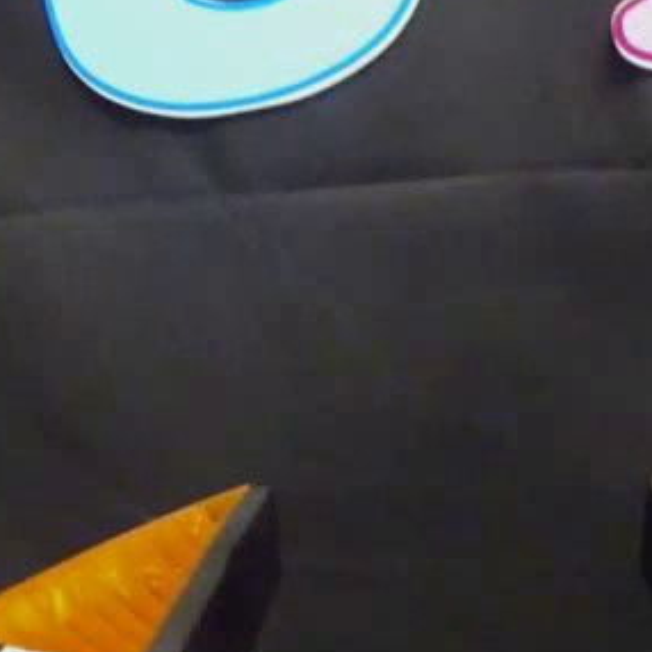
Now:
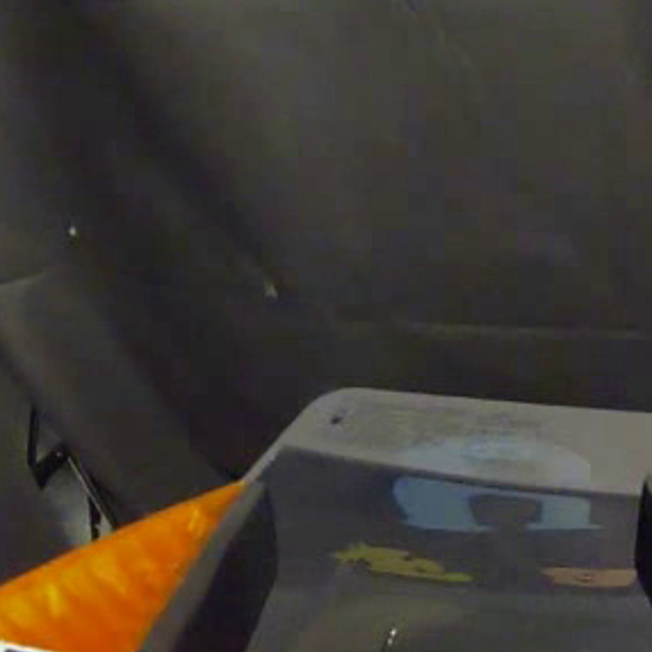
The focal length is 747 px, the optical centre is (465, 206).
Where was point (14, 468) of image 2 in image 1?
out of view
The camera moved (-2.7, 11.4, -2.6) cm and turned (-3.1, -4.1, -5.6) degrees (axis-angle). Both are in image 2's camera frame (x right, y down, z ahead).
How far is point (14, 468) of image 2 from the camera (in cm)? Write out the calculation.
Same point in image 1: out of view, so can't triangulate
Estimated depth ≈ 74.4 cm
